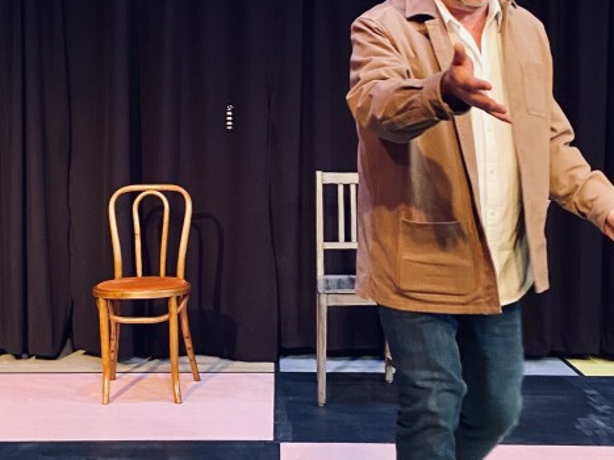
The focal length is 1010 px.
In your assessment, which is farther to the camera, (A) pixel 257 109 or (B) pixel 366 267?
(A) pixel 257 109

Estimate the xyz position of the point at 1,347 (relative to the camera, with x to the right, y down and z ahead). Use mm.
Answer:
(-1393, 537, 4533)

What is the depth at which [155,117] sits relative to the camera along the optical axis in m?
4.48

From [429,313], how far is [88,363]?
2912 millimetres

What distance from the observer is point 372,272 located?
1892 mm

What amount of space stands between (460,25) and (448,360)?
0.61 metres

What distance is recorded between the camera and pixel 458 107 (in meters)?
1.55

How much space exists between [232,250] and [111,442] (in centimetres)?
148

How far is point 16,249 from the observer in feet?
14.5

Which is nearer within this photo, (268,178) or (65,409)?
(65,409)

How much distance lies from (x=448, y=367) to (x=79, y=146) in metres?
3.06

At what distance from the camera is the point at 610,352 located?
4592 mm

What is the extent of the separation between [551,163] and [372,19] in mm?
460

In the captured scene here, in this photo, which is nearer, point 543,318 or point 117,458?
point 117,458

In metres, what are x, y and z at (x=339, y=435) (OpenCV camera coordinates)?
(0.11, 0.68, 3.30)

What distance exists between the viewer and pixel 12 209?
4.43 metres

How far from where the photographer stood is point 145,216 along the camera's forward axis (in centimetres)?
451

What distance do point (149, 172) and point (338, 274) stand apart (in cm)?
98

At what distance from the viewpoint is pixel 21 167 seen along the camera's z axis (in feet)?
14.6

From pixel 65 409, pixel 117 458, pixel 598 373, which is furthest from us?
pixel 598 373

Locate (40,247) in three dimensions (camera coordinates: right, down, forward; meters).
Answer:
(-1.19, 0.08, 4.45)

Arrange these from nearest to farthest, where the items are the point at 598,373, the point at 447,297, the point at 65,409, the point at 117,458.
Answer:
the point at 447,297, the point at 117,458, the point at 65,409, the point at 598,373

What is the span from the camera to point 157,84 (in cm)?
447
